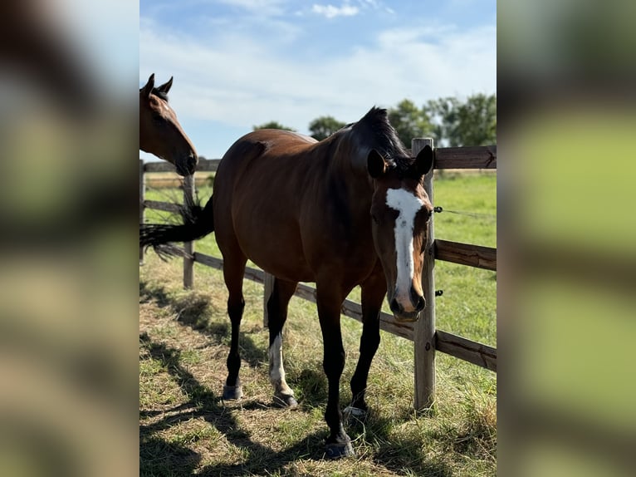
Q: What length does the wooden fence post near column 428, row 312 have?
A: 141 cm, roughly.
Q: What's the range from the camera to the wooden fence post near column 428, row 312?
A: 390 cm or so.
